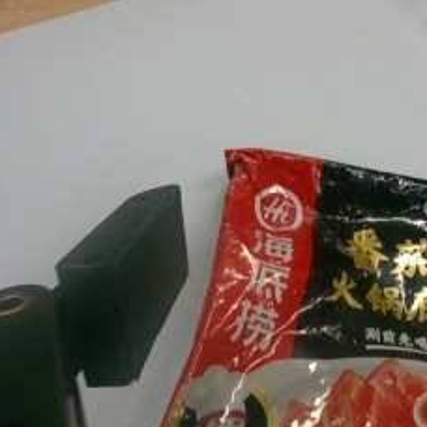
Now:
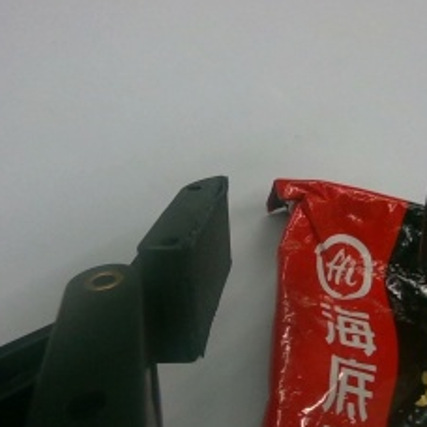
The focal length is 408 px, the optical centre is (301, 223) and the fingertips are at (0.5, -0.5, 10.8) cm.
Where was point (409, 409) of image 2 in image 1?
[319, 301]
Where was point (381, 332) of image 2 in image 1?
[299, 249]
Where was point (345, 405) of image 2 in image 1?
[263, 290]
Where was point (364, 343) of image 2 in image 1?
[283, 255]
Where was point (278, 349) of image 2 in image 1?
[218, 255]
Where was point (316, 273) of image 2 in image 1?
[254, 212]
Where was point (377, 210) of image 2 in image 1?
[301, 167]
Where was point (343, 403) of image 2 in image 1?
[262, 288]
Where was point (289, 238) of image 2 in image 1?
[233, 188]
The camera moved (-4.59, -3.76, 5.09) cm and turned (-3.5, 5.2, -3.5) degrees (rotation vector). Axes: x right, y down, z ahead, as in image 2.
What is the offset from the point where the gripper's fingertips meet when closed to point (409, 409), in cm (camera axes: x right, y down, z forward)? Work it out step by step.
Match in image 1: (319, 301)
Lens distortion: small
Corrected for the turn = (319, 301) rotated by (3.5, -5.2, 3.5) degrees = (278, 275)
Disparity in y = 275 − 409 = -134 px
Pixels from centre = 275 − 223 = 52 px
Depth = (focal length × move down − pixels from centre × move ahead) / disparity = (408 × (-3.76) − 52 × 5.09) / (-134) = (-1534.08 − 264.68) / (-134) = -1798.76 / (-134) = 13.4 cm
Right of the camera = (x − centre x) × depth / focal length = (409 − 301) × 13.4 / 408 = 3.5 cm
Down from the camera = (y − centre y) × depth / focal length = (409 − 223) × 13.4 / 408 = 6.1 cm
From the fingertips = (right, down, depth) − fingertips = (3.5, 6.1, 13.4) − (0.5, -0.5, 10.8) = (3.0, 6.6, 2.6) cm
If I closed now, would that point be between the fingertips? no
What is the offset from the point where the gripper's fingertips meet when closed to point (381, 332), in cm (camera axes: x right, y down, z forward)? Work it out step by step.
Match in image 1: (299, 249)
Lens distortion: small
Corrected for the turn = (299, 249) rotated by (3.5, -5.2, 3.5) degrees = (261, 223)
Disparity in x = 261 − 381 = -120 px
Pixels from centre = 261 − 301 = -40 px
Depth = (focal length × move right − pixels from centre × move ahead) / disparity = (408 × (-4.59) − (-40) × 5.09) / (-120) = (-1872.72 − (-203.6)) / (-120) = -1669.12 / (-120) = 13.9 cm
Right of the camera = (x − centre x) × depth / focal length = (381 − 301) × 13.9 / 408 = 2.7 cm
Down from the camera = (y − centre y) × depth / focal length = (332 − 223) × 13.9 / 408 = 3.7 cm
From the fingertips = (right, down, depth) − fingertips = (2.7, 3.7, 13.9) − (0.5, -0.5, 10.8) = (2.2, 4.2, 3.1) cm
If I closed now, would that point be between the fingertips? no
